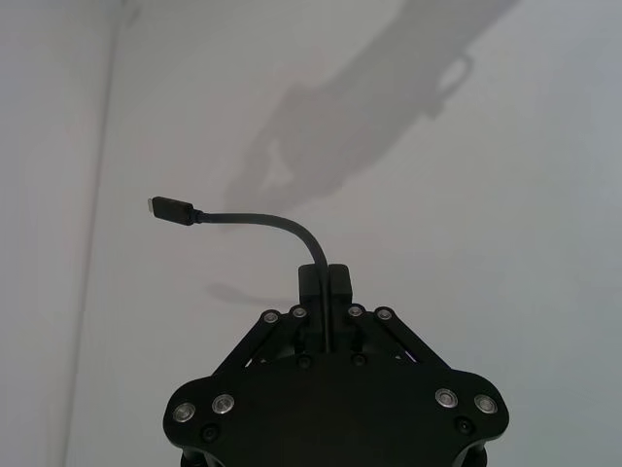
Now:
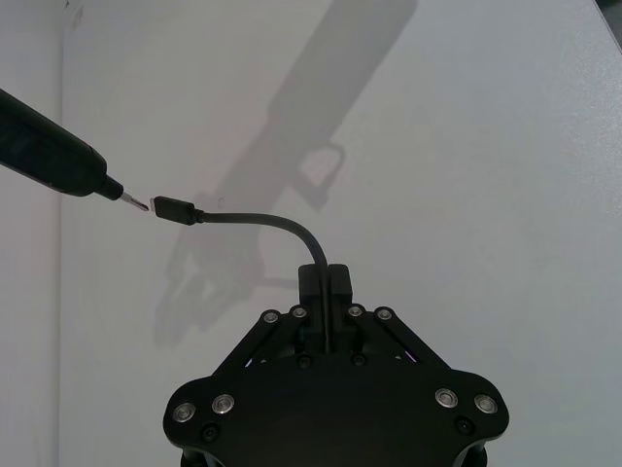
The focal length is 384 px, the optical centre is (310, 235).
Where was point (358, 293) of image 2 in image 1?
hidden
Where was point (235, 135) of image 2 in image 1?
[281, 150]
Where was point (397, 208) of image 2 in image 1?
[442, 245]
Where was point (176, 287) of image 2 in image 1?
[206, 293]
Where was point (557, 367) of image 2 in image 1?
[600, 433]
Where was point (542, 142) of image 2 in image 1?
[601, 197]
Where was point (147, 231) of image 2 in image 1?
[182, 233]
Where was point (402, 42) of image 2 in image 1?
[462, 78]
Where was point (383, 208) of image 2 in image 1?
[427, 243]
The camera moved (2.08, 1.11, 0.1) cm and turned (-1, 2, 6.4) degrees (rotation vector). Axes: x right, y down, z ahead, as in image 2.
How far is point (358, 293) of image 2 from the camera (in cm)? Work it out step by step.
In image 1: hidden, so can't triangulate
Depth ≈ 25.9 cm
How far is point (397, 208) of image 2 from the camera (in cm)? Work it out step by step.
In image 1: (442, 245)
Lens distortion: small
Without the rotation = (442, 245) rotated by (1, -2, -6.4) degrees = (427, 224)
Disparity in x = 427 − 397 = 30 px
Pixels from centre = 427 − 310 = 117 px
Depth = (focal length × move right − pixels from centre × move ahead) ÷ disparity = (384 × 2.08 − 117 × 0.1) ÷ 30 = (798.72 − 11.7) ÷ 30 = 787.02 ÷ 30 = 26.2 cm
